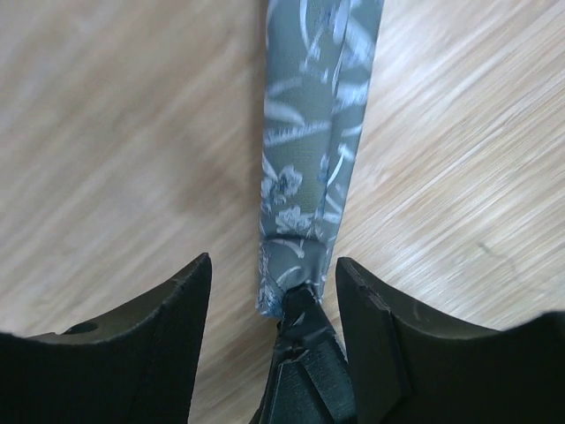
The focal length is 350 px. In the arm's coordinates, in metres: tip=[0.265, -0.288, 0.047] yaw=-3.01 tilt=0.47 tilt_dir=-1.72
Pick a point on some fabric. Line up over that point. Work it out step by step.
Fabric: at (320, 40)
Where the gripper would land: (270, 235)
Offset right in the picture ≈ 0.018 m
Offset up in the picture ≈ 0.084 m
Picture right, in the arm's axes = (cos(yaw), sin(yaw)) = (cos(-3.01), sin(-3.01)) = (-0.991, -0.131)
Picture up, in the arm's axes = (-sin(yaw), cos(yaw)) = (0.131, -0.991)
Move = offset right × picture right + offset up × picture up = 0.018 × (-0.991, -0.131) + 0.084 × (0.131, -0.991) = (-0.007, -0.086) m
Target = tip + move = (0.265, -0.288) + (-0.007, -0.086) = (0.258, -0.374) m
Distance to move = √((-0.007)² + (-0.086)²) = 0.086 m
Lined up before moving (within 0.02 m)? 0.086 ≥ 0.02, so no
